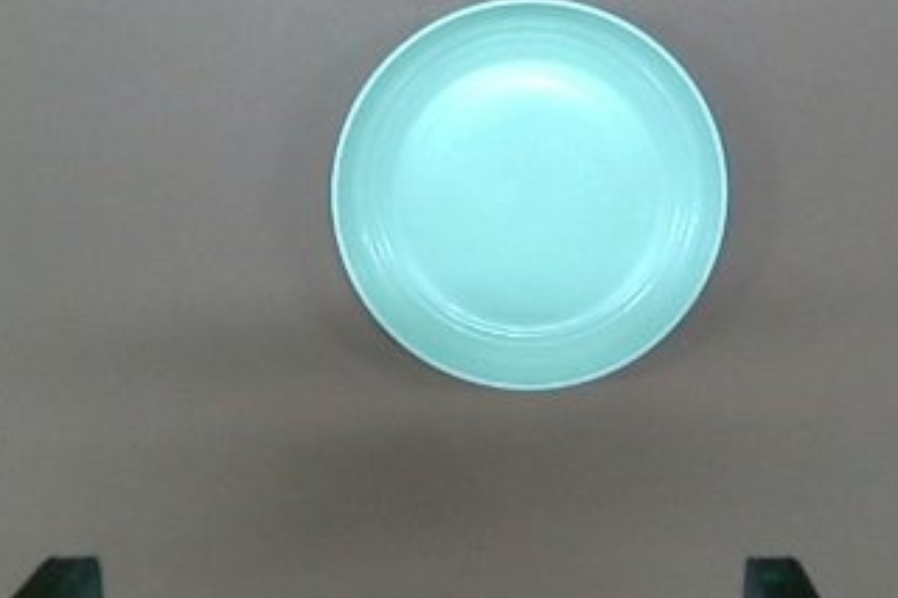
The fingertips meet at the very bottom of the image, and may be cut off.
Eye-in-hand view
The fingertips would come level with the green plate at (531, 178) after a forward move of 15.8 in.
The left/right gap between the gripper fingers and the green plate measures 1.1 in right.
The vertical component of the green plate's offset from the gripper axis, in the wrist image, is 0.9 in up.
